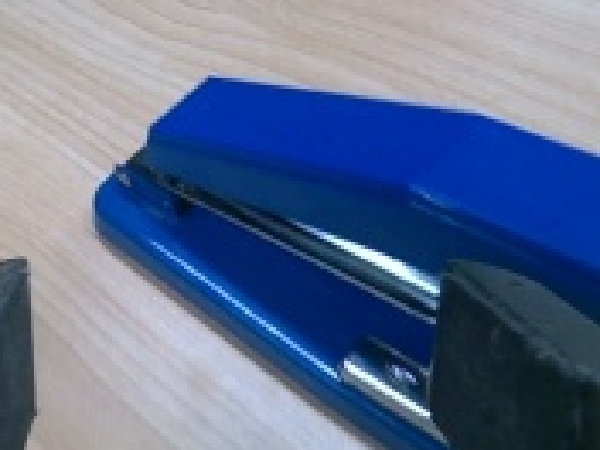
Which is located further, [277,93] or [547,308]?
[277,93]

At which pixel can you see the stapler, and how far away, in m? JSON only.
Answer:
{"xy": [407, 233], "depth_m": 0.133}

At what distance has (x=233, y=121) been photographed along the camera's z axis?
162 mm

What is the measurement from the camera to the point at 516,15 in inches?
9.74

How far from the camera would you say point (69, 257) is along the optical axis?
0.192 m

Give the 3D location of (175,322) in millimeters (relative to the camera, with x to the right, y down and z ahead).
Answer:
(-30, 24, 177)

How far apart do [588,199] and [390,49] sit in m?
0.130

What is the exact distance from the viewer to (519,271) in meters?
0.118

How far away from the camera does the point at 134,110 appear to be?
23.0 cm

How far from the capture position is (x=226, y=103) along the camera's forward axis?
0.551 ft

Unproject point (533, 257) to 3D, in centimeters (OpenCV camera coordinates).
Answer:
(3.3, 0.5, 11.5)

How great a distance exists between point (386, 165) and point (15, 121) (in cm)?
14.6

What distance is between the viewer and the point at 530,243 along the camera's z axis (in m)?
0.116

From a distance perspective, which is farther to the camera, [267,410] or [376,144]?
[267,410]

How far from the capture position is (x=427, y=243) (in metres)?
0.132

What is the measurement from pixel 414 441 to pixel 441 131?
2.35 inches

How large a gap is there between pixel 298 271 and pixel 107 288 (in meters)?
0.051

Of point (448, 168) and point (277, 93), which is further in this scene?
point (277, 93)
